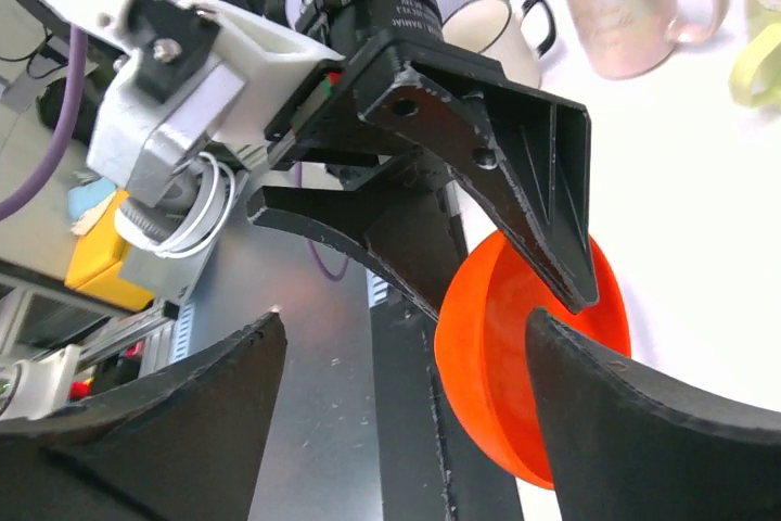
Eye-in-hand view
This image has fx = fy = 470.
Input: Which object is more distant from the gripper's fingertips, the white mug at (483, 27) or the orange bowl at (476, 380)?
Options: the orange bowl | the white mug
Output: the white mug
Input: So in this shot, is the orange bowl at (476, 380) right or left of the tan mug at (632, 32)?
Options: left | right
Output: left
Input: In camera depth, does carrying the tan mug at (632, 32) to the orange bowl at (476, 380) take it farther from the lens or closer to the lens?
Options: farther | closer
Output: closer
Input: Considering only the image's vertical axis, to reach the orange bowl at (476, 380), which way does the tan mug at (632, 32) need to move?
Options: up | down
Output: down
